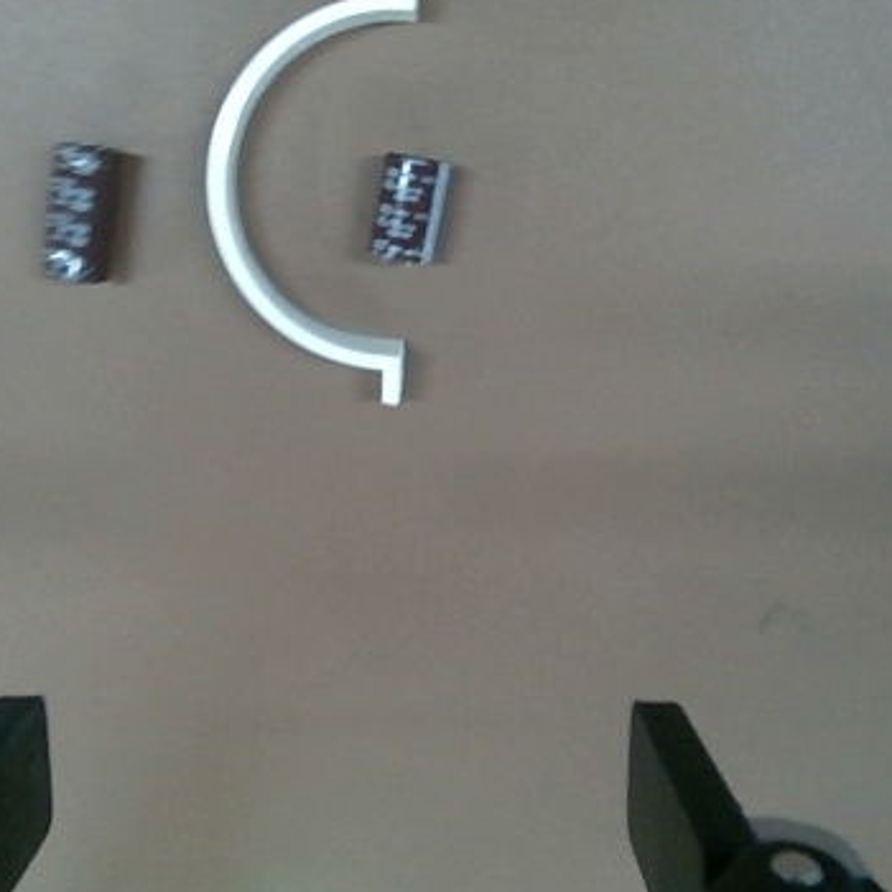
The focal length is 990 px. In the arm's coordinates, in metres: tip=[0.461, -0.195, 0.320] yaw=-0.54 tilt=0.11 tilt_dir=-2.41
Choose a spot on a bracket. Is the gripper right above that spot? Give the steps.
Bracket: at (225, 187)
Spot straight below the gripper: (398, 391)
Error right in the image ≈ -0.075 m
Error up in the image ≈ 0.096 m
Image right, in the arm's axes = (cos(yaw), sin(yaw)) = (cos(-0.54), sin(-0.54)) = (0.858, -0.514)
Image up, in the arm's axes = (-sin(yaw), cos(yaw)) = (0.514, 0.858)
Move = error right × image right + error up × image up = -0.075 × (0.858, -0.514) + 0.096 × (0.514, 0.858) = (-0.015, 0.121) m
Target = tip + move = (0.461, -0.195) + (-0.015, 0.121) = (0.446, -0.074) m
Distance to move = √((-0.015)² + 0.121²) = 0.122 m
Lined up (within 0.02 m)? 0.122 ≥ 0.02, so no
